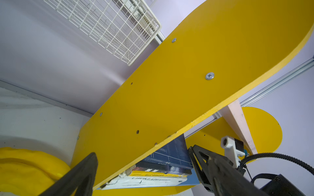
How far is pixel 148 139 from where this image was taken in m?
0.163

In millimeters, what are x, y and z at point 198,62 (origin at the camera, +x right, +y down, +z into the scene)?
(64, -46, 161)

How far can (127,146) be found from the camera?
0.188m

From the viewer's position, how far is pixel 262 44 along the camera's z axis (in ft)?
0.375

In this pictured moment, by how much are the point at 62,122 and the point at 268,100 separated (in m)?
1.048

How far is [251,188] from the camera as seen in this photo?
6.1 centimetres

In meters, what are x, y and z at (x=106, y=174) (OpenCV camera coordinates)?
(-0.083, 0.127, 0.192)

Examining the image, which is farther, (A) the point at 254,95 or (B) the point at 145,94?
(A) the point at 254,95

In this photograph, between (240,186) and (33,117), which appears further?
(33,117)

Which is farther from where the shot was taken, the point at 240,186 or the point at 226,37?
the point at 226,37

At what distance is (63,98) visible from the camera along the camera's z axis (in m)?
0.406

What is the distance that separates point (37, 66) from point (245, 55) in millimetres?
486

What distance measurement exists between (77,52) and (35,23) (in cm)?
9.4

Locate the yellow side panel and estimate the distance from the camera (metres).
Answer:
[169,101], 0.166 metres

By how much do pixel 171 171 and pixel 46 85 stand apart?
0.450 m

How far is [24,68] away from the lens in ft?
1.038

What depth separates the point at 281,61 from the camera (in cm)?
10.0

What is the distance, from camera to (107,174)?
0.622 ft
